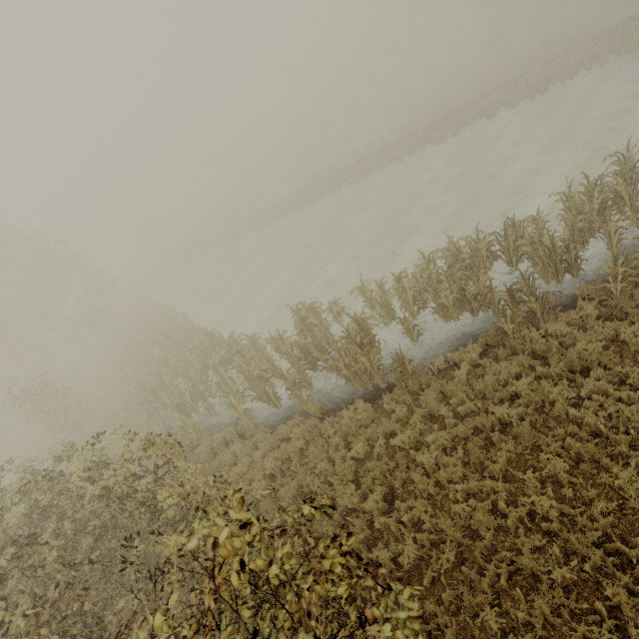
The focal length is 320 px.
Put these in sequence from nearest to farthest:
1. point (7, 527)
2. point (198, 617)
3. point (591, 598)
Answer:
point (198, 617)
point (591, 598)
point (7, 527)

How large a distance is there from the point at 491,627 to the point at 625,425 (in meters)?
4.18

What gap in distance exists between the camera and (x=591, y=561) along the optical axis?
187 inches

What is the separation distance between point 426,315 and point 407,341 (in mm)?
1495

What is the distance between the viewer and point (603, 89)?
64.0 ft

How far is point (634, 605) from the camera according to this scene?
14.5 ft

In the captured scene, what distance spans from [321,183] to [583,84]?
2340cm

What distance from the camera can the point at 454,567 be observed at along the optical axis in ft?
18.6

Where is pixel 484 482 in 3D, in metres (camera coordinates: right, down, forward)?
(3.18, 3.15, 6.16)

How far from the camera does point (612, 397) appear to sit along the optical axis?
247 inches

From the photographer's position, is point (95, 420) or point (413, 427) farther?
point (95, 420)

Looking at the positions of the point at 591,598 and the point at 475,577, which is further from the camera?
the point at 475,577

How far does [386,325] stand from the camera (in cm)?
1186

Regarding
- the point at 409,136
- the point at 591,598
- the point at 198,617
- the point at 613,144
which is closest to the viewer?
the point at 198,617

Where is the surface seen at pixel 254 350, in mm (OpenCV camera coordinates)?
(-2810, 1351, 13727)

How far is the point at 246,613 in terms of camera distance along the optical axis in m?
3.06

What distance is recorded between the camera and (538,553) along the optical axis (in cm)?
515

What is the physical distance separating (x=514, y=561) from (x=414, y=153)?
104 feet

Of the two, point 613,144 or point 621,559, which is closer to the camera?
point 621,559

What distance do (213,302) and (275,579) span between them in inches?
1036

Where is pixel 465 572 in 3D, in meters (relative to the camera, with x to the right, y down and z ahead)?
(2.53, 4.37, 5.52)

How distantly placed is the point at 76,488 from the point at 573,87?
34122 millimetres
